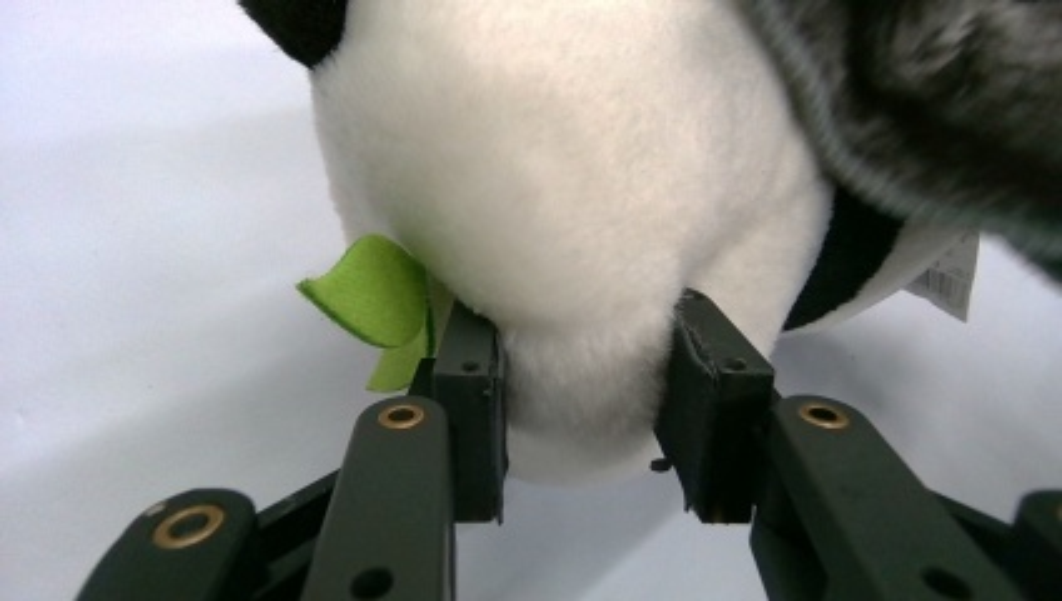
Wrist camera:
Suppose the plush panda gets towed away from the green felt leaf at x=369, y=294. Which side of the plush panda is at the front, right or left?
right
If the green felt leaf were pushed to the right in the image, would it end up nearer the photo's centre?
yes
